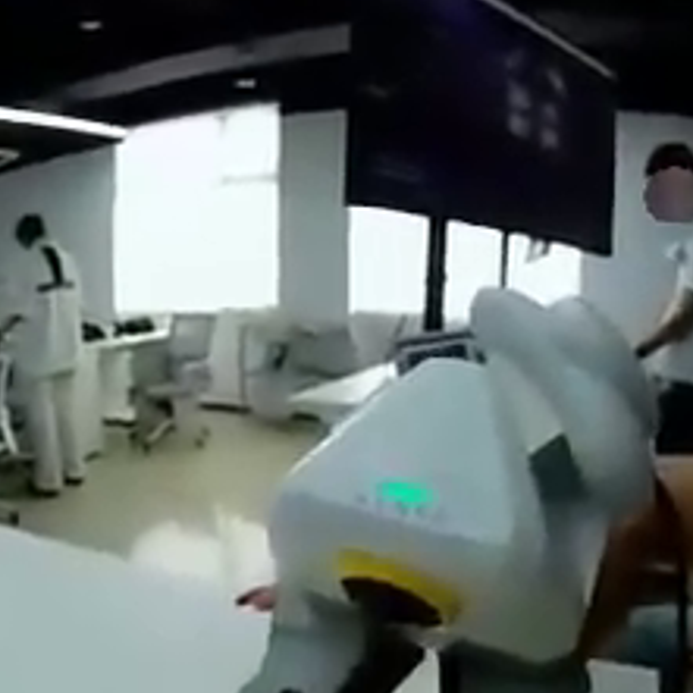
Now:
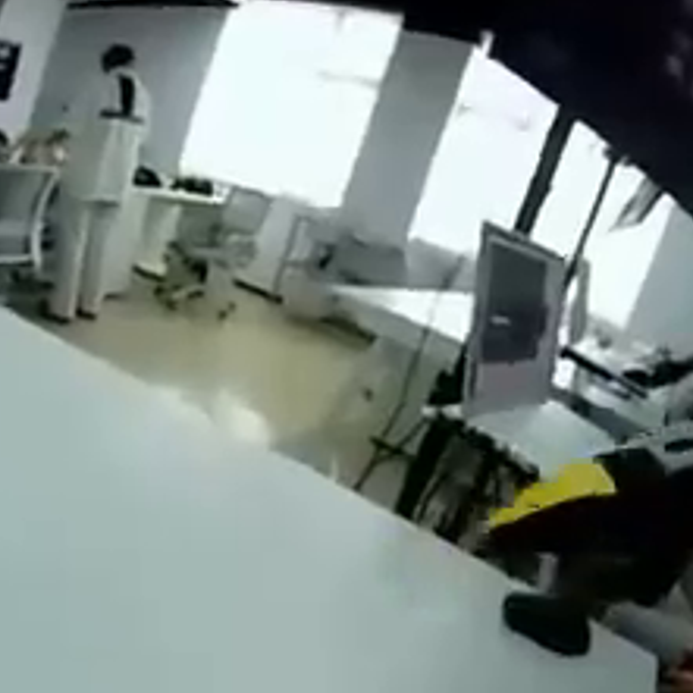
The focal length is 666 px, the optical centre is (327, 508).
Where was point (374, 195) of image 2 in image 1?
[306, 283]
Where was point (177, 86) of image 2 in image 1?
[91, 233]
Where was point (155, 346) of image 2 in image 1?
[145, 491]
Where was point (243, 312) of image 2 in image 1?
[217, 433]
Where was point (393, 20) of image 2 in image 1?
[270, 109]
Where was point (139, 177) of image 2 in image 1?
[85, 334]
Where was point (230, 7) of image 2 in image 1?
[115, 143]
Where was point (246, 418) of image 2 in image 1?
[249, 533]
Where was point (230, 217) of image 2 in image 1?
[179, 346]
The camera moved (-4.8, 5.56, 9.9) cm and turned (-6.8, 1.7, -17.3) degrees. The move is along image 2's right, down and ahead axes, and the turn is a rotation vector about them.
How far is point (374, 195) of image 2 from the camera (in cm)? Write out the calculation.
Same point in image 1: (306, 283)
Lens distortion: too large to triangulate
Depth ≈ 453.7 cm
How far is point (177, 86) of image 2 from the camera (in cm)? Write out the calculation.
Same point in image 1: (91, 233)
Lens distortion: too large to triangulate
Depth ≈ 484.3 cm
